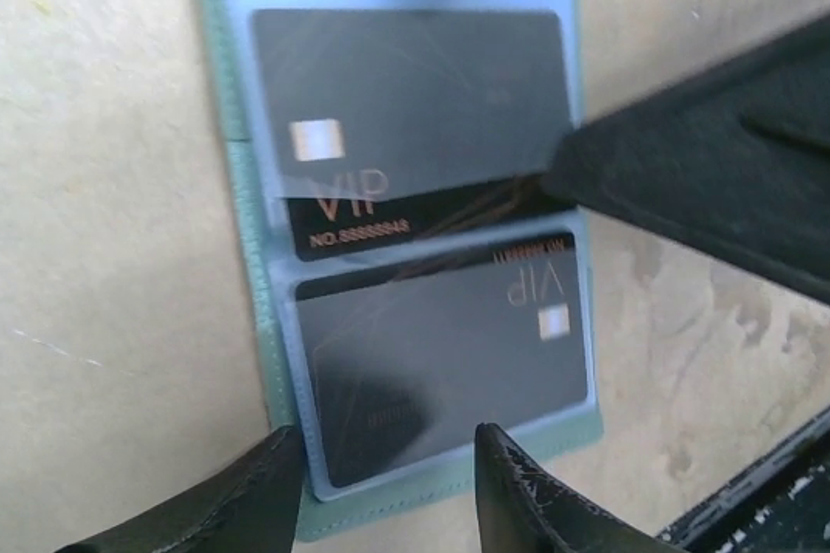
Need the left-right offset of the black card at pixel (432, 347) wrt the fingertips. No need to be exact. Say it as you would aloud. Right by one centimetre.
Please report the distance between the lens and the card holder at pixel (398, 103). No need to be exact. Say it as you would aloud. Fifteen centimetres.
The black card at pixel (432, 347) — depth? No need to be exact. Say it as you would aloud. Sixteen centimetres.
